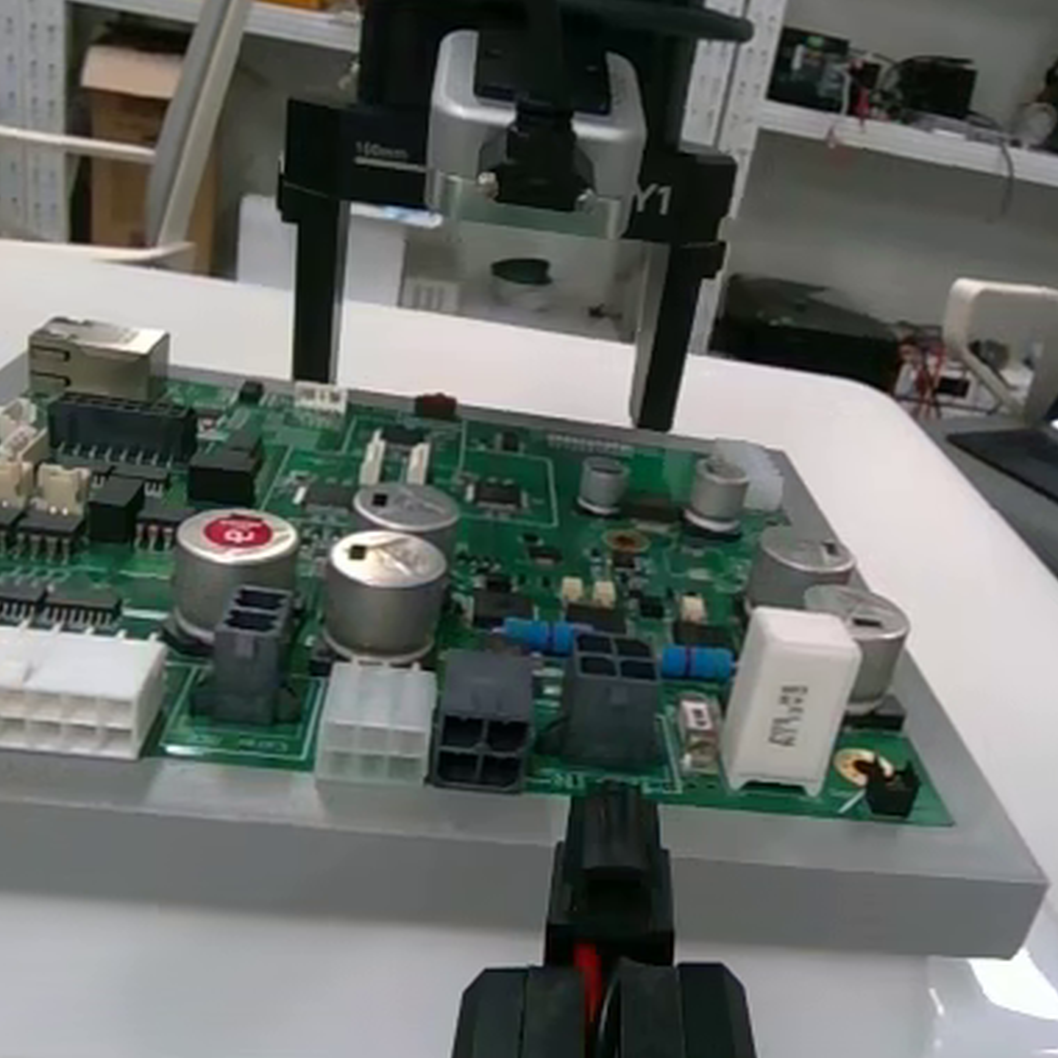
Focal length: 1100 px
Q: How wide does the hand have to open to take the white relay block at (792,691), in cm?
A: 1.6 cm
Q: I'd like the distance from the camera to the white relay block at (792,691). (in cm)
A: 15.0 cm
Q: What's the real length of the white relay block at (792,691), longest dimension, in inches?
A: 1.0 in
